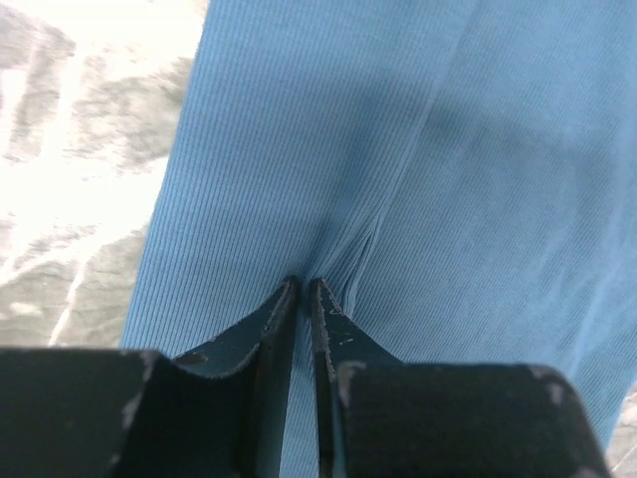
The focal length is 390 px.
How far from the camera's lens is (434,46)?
0.132 m

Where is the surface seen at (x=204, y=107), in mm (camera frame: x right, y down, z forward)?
(-36, -43, 123)

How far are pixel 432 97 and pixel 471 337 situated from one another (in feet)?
0.350

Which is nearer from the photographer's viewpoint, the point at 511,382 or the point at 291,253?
the point at 511,382

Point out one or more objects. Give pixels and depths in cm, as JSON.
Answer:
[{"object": "teal ribbed cloth", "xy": [398, 148], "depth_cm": 14.2}]

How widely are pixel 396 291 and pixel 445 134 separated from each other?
6.4cm

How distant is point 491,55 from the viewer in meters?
0.139

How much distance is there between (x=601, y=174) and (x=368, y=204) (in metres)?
0.105

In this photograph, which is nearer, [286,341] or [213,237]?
[286,341]

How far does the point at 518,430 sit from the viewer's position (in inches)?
1.19

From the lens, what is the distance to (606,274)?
18.3cm

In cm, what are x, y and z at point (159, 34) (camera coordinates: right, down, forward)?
(-4.6, -6.1, 11.3)

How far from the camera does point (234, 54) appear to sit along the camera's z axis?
12.0cm

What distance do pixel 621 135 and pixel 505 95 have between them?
0.059 m

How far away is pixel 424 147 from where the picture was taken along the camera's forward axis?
144 millimetres

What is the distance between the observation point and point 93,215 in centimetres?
12.7

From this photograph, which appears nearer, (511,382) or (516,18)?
(511,382)

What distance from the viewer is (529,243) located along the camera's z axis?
16.8 cm
